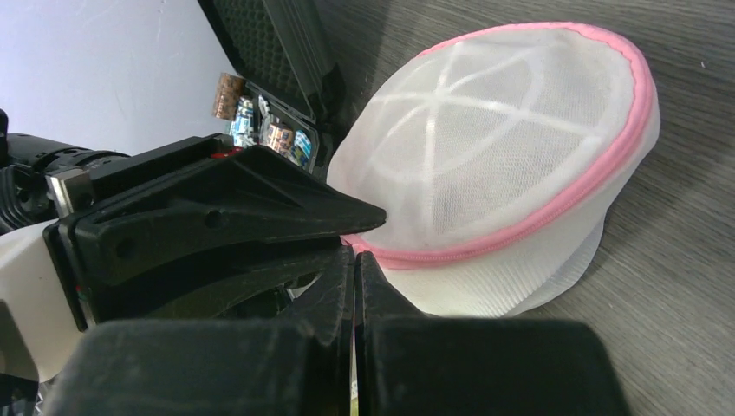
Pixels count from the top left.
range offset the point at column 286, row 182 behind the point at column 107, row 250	2.7in
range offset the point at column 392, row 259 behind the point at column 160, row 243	1.3in
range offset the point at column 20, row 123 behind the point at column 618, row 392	20.7in
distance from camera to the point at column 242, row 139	22.7in
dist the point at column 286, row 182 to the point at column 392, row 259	2.6in
